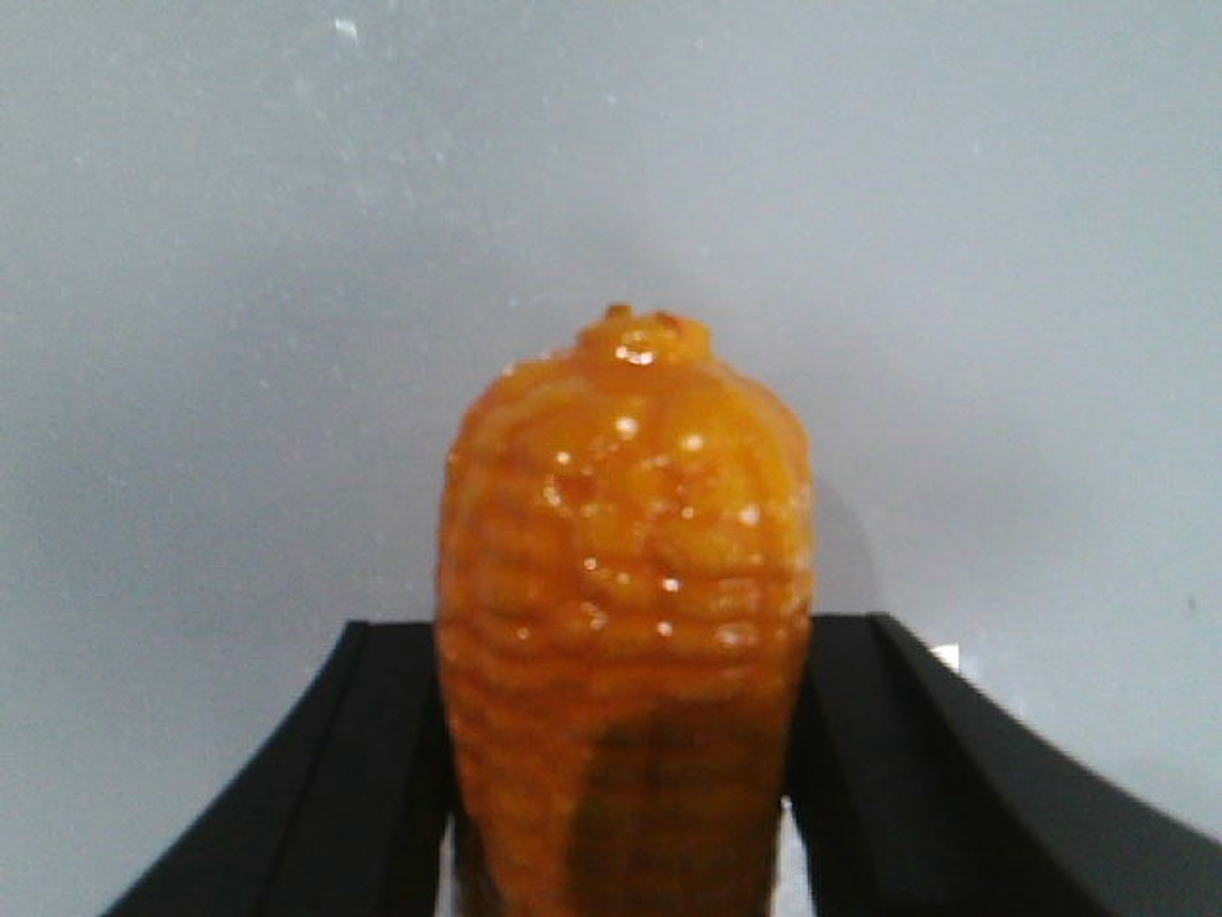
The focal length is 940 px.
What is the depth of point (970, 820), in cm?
7.9
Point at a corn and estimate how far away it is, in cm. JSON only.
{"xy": [625, 574], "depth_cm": 8.9}
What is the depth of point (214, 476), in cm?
15.2
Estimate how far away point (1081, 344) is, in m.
0.144
